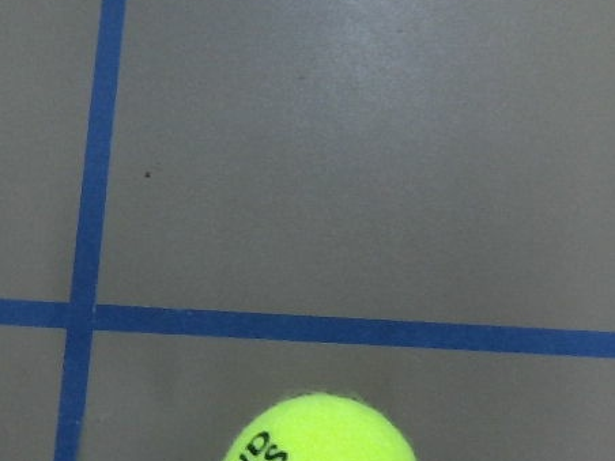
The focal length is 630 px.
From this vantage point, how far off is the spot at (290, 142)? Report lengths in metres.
0.25 m
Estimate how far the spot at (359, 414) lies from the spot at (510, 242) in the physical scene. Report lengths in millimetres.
98 mm
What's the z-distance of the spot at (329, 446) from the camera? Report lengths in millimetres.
182 mm
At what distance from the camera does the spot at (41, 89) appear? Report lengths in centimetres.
25 cm
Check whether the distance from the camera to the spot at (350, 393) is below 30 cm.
yes
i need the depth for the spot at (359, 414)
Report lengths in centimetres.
20 cm
